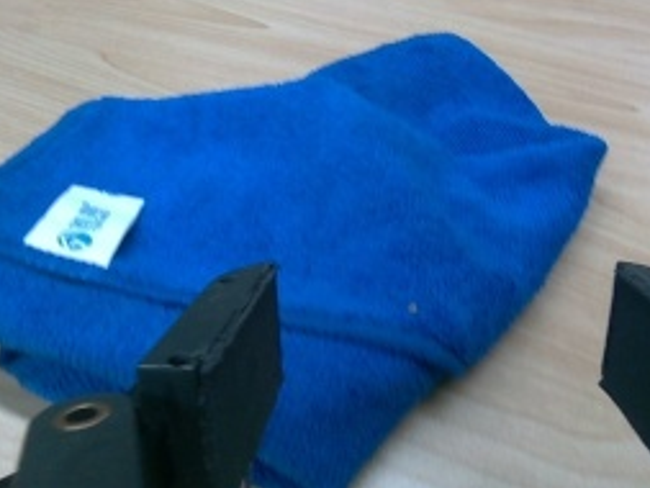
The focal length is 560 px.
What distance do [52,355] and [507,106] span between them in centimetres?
16.9

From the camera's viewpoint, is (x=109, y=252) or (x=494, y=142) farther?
(x=494, y=142)

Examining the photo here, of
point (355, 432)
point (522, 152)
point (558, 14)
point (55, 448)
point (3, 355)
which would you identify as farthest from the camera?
point (558, 14)

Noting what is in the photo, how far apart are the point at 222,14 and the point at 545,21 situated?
16.3 cm

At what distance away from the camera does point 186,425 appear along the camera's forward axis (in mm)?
68

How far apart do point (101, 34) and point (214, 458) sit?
0.853ft

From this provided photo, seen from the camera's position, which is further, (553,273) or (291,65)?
(291,65)

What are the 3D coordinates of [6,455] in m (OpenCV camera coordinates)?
(-0.080, 0.054, 0.151)

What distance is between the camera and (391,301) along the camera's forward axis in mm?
144

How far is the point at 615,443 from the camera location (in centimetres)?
14.0

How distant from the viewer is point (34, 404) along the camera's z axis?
16.0 cm

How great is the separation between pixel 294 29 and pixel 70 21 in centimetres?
10.6

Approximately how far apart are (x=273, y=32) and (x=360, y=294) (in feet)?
0.579

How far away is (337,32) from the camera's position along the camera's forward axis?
0.898 feet

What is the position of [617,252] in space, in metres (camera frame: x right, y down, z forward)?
(0.100, 0.003, 0.180)

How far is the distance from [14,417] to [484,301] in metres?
0.129

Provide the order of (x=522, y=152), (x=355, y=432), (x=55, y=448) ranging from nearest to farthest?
(x=55, y=448)
(x=355, y=432)
(x=522, y=152)

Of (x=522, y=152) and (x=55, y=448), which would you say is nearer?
(x=55, y=448)

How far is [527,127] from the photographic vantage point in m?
0.199

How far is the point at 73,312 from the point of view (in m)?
0.148

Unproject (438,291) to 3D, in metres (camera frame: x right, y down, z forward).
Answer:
(0.030, 0.013, 0.145)

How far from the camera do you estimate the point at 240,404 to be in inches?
3.07

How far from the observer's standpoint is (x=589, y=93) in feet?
0.777
